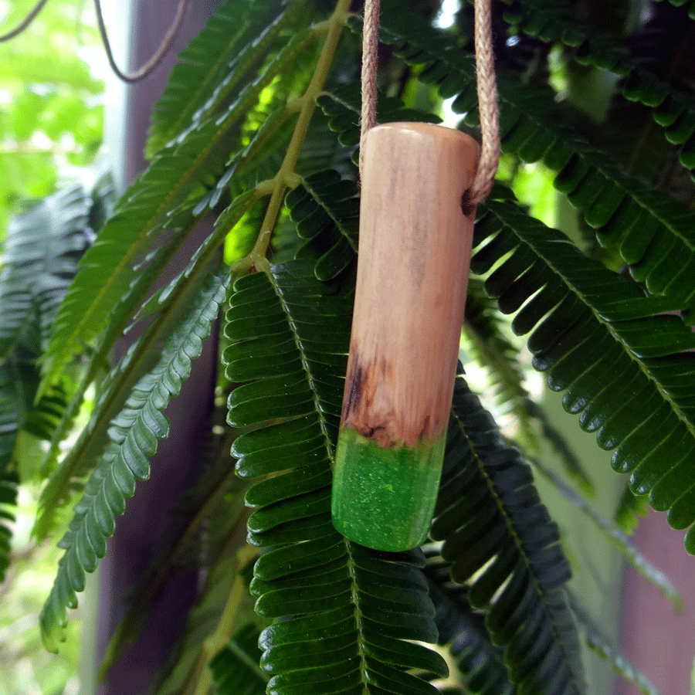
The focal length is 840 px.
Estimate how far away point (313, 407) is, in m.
0.105
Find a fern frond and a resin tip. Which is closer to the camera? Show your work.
Fern frond: at (127, 459), depth ≈ 11.2 cm
Resin tip: at (385, 491), depth ≈ 9.1 cm
Depths: 9.1 < 11.2
Answer: resin tip
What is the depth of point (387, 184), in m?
0.089
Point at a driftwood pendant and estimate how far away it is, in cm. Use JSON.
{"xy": [403, 333], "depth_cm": 9.0}
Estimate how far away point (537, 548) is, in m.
0.123
